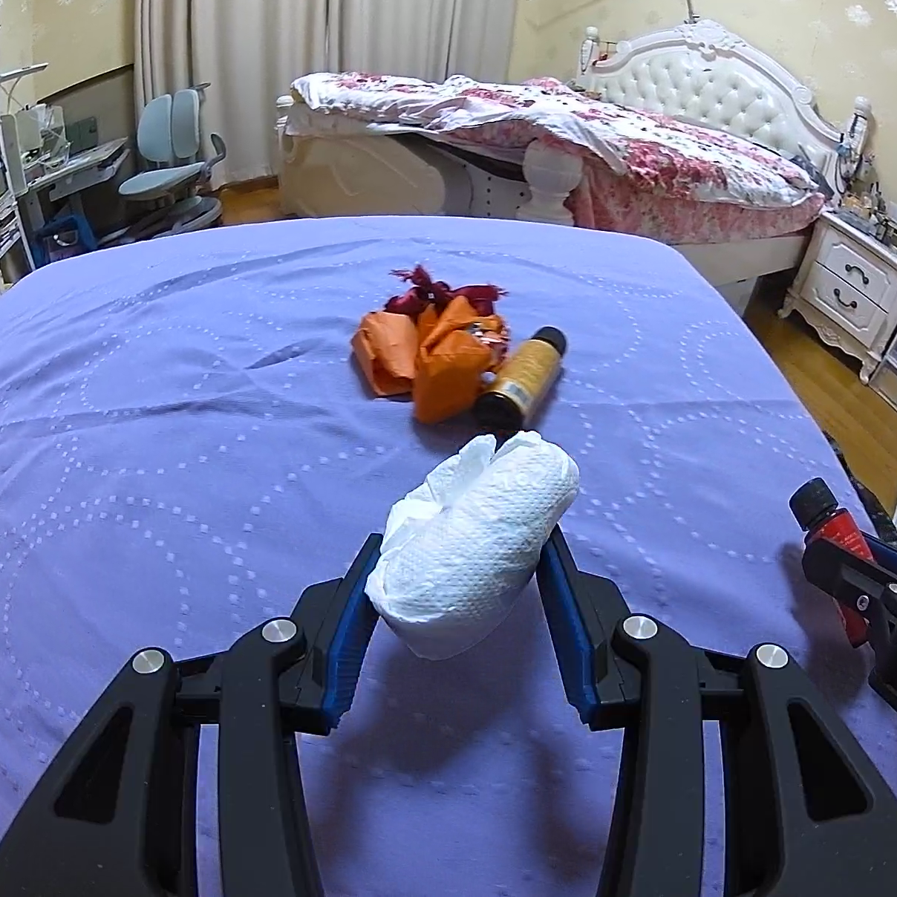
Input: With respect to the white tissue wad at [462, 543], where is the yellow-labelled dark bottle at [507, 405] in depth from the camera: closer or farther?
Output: Farther
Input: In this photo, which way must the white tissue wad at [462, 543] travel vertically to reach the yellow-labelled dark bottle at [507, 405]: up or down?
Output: Up
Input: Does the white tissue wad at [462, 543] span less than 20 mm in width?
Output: Nope
